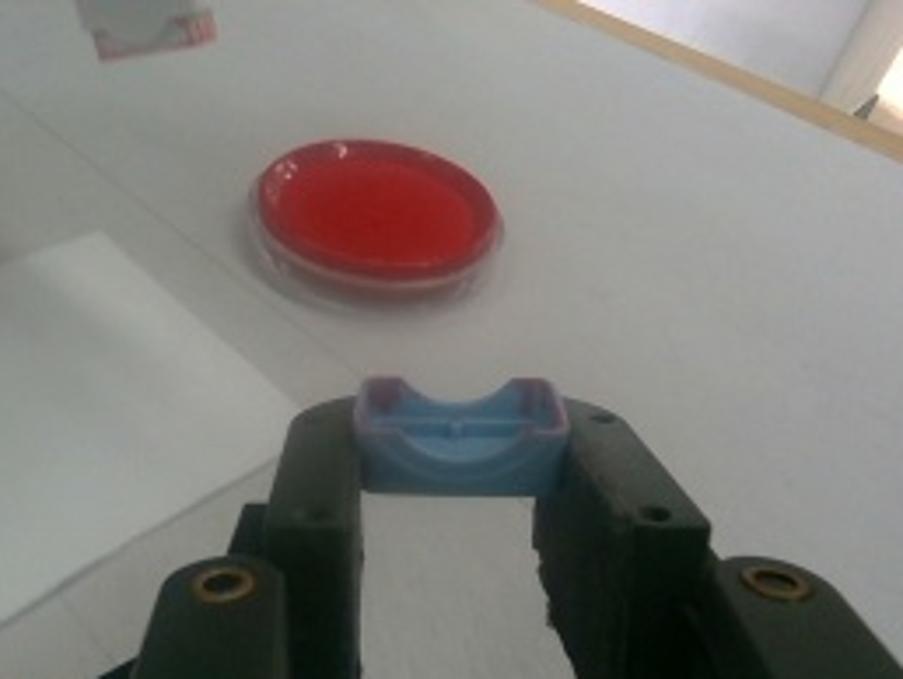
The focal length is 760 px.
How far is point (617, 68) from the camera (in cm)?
38.2
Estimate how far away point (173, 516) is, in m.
0.17
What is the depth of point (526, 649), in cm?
15.4
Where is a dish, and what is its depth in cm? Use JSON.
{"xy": [379, 211], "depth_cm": 23.7}
